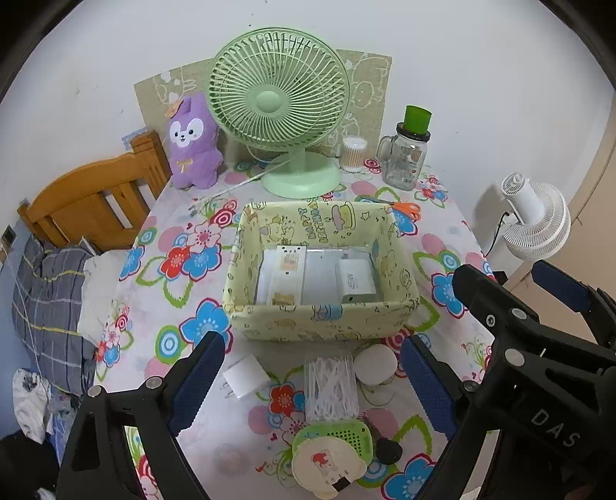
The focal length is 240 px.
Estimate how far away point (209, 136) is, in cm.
42.0
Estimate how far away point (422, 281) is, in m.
0.352
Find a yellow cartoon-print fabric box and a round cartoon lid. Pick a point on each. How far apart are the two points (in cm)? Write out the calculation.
Yellow cartoon-print fabric box: pixel (313, 224), depth ≈ 32.8 cm
Round cartoon lid: pixel (326, 464), depth ≈ 19.4 cm
Difference in the image plane ≈ 27.7 cm
Depth difference = 32.8 − 19.4 = 13.4 cm
Distance = √(difference in the image plane² + depth difference²) = √(27.7² + 13.4²) = 30.8 cm
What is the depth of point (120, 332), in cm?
28.9
